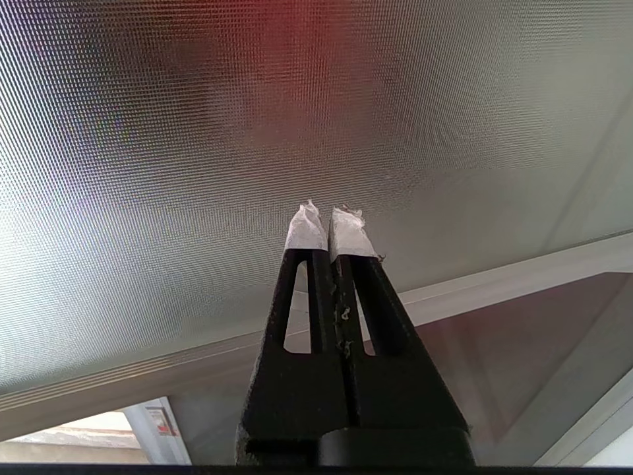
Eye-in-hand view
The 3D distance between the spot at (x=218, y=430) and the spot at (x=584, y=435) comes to 51.5 cm.
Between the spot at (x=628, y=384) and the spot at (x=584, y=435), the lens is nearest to the spot at (x=628, y=384).
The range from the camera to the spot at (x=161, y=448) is 64.6 cm.
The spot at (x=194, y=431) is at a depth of 61.5 cm.
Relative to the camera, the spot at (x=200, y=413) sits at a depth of 58.5 cm.
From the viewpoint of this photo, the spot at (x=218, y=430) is 62.0 cm away.
